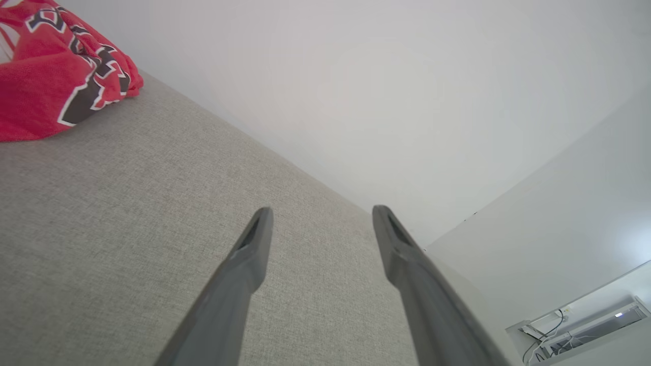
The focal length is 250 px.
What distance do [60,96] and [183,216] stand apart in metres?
0.13

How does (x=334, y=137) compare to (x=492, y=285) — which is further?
(x=492, y=285)

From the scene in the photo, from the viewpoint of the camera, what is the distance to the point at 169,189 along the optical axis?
237mm

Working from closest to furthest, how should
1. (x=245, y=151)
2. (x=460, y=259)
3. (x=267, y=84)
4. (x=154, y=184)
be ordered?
(x=154, y=184), (x=245, y=151), (x=267, y=84), (x=460, y=259)

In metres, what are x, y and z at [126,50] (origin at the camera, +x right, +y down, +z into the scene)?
(-0.364, -0.233, 0.448)

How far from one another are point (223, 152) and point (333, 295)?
0.23 meters

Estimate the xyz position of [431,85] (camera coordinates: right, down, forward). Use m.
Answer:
(0.234, -0.195, 0.535)

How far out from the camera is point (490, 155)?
0.65 m

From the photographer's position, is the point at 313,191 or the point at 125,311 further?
the point at 313,191

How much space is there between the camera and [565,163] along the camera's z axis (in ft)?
2.24

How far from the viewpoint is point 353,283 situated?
30.2cm

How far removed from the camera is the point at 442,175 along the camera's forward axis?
67.4 cm

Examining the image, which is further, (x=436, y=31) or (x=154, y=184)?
(x=436, y=31)

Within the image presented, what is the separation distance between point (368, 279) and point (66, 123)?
1.143 feet

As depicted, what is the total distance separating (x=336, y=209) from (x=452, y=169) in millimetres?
423

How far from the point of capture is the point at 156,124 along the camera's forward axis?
29.1 cm

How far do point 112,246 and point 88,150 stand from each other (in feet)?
0.33

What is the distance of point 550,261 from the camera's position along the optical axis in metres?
0.97

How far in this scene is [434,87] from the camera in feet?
1.76

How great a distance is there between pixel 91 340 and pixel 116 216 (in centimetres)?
8.7

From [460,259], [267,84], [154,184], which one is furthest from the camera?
[460,259]

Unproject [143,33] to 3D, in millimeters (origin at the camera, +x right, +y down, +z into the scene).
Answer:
(-325, -256, 438)

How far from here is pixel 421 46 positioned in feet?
1.60
